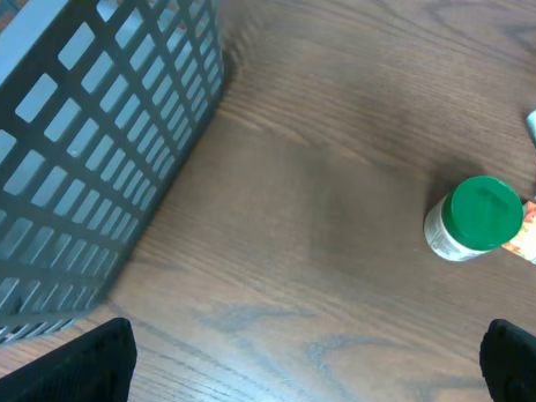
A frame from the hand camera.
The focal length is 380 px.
Sanity check: how long is the jar at (473, 221) really (centimetres)? Format: JSON
=> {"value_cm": 9.4}
I'm curious how wide the jar at (473, 221) is. Give it in centimetres. Format: JSON
=> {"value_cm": 6.0}
What distance separates the jar at (473, 221) from the camera (centimetres)? Format: JSON
=> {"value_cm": 33.1}
